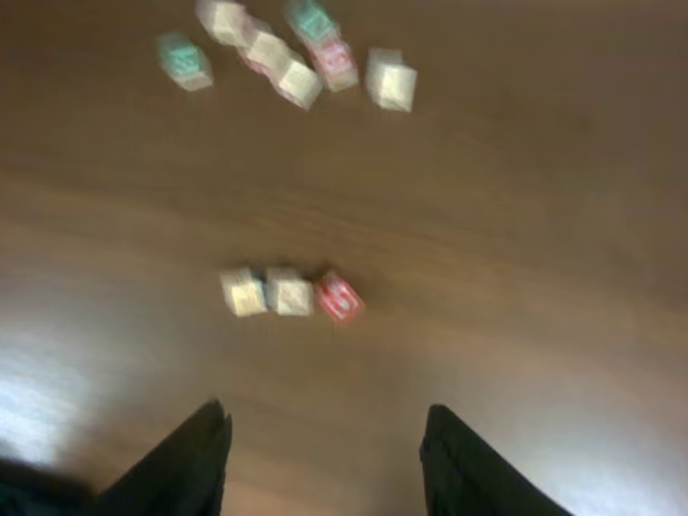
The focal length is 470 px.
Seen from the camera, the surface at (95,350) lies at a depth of 47cm.
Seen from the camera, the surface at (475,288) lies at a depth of 45cm.
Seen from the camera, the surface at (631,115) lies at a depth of 44cm.
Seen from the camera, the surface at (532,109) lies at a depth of 45cm.
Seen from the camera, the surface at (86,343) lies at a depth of 47cm.
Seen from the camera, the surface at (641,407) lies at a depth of 43cm.
